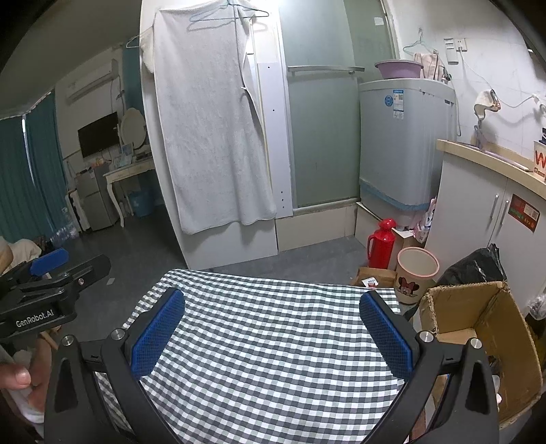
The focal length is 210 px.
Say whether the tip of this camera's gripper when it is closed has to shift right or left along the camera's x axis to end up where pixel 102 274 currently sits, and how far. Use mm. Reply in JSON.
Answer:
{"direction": "left", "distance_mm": 142}

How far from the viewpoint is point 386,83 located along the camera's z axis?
0.733 meters

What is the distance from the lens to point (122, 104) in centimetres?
182.4

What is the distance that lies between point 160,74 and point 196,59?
18.9 cm

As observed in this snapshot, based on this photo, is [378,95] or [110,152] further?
[110,152]

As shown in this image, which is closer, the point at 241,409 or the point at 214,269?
the point at 241,409

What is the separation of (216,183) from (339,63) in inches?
40.93

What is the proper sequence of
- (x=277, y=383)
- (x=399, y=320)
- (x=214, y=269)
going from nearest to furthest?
(x=399, y=320), (x=277, y=383), (x=214, y=269)

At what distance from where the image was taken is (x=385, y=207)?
3.489ft

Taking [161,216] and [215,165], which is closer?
[215,165]

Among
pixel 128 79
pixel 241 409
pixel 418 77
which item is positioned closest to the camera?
pixel 241 409

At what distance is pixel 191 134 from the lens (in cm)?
91.2

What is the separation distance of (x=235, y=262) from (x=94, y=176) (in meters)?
2.171

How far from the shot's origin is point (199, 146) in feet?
3.124

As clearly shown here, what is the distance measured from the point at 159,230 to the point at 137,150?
1112 mm

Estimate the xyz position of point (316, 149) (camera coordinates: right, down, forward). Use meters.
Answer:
(0.260, -0.474, 1.176)

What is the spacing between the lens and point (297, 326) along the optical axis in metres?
0.361

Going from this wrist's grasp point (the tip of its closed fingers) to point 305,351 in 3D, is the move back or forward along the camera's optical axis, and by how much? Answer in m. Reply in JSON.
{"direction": "forward", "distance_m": 0.182}

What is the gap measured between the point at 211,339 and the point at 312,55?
137.2 centimetres

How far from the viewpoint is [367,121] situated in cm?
100.5

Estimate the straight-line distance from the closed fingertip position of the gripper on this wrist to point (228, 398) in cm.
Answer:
26.3

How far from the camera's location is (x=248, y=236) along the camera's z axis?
4.274 ft

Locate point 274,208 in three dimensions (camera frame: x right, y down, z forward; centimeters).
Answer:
(1.2, -11.9, 121.5)

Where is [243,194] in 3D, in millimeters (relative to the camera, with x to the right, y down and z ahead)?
(-155, -189, 1113)

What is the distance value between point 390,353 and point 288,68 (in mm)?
1249

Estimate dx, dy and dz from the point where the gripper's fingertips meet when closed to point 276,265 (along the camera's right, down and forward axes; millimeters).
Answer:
(21, 190, 1204)

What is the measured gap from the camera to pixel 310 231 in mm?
1417
